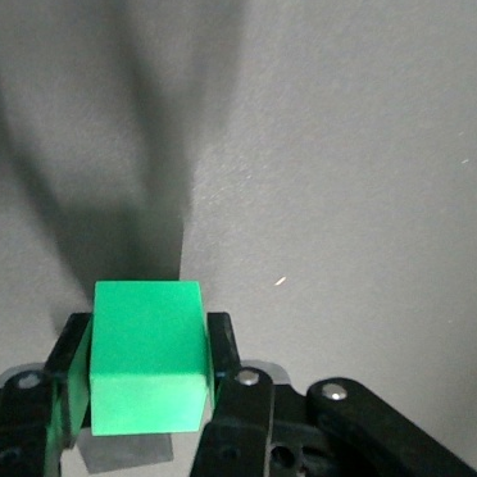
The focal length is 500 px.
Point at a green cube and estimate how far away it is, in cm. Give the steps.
Position in the image: (148, 355)
Endpoints: (150, 281), (150, 432)
Span in pixels = 432 − 281 = 151 px
Real span ≈ 4.5 cm
Distance = focal length × real span / span in pixels = 500 × 4.5 / 151 = 14.9 cm
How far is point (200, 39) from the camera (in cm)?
13.7
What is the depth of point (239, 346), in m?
0.215
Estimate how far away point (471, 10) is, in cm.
14.2
